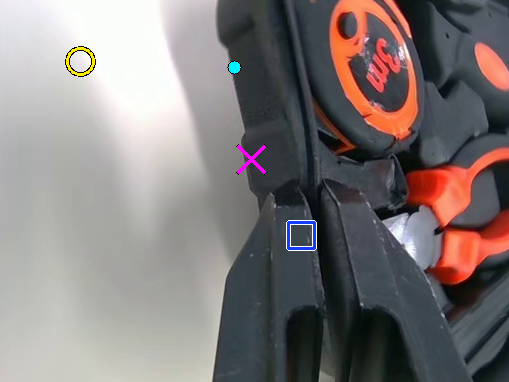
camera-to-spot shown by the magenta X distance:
108 mm
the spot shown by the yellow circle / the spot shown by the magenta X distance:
63 mm
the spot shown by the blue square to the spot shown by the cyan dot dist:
56 mm
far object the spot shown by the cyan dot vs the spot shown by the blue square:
the spot shown by the cyan dot
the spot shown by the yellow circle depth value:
123 mm
